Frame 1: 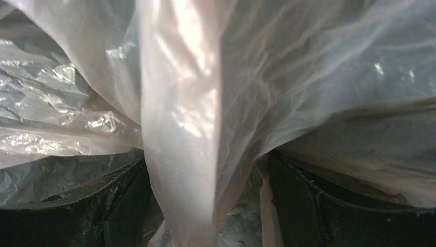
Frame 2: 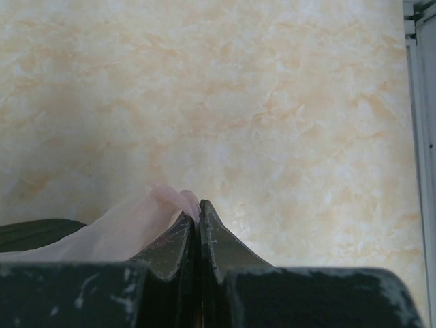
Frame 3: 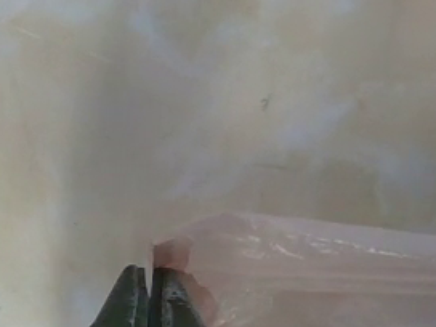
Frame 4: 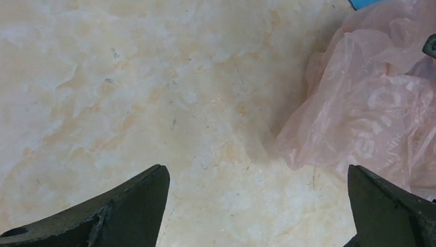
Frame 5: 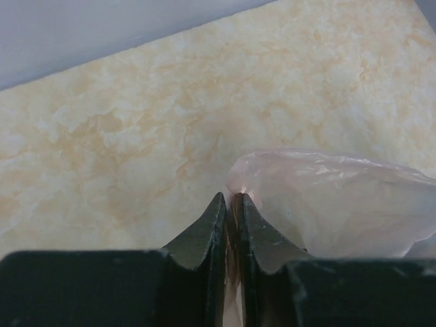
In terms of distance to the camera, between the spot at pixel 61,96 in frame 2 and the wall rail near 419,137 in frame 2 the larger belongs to the wall rail near 419,137 in frame 2.
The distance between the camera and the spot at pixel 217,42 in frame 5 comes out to 42.5 cm.
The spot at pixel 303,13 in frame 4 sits 37.0 cm from the camera.
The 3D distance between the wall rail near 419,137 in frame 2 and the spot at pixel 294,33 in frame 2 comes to 25.6 cm.
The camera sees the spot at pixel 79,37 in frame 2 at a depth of 38.2 cm.
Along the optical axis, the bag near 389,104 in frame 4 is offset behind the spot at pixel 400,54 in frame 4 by 6.3 cm.
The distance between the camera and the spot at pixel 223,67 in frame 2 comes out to 41.1 cm.
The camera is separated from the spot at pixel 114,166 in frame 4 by 29.4 cm.
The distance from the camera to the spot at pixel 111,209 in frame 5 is 33.7 cm.
